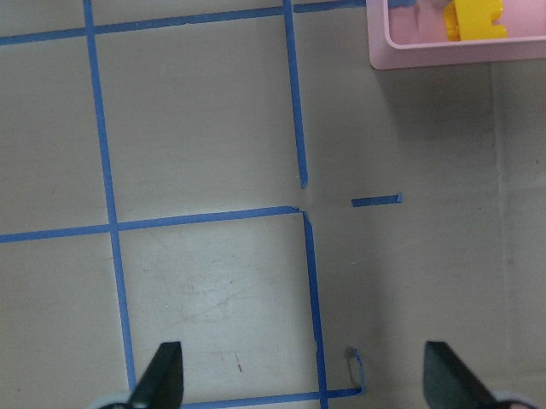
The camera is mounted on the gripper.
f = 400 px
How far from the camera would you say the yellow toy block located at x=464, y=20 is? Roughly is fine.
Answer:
Depth: 44 cm.
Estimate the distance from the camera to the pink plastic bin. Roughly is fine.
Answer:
Roughly 47 cm.
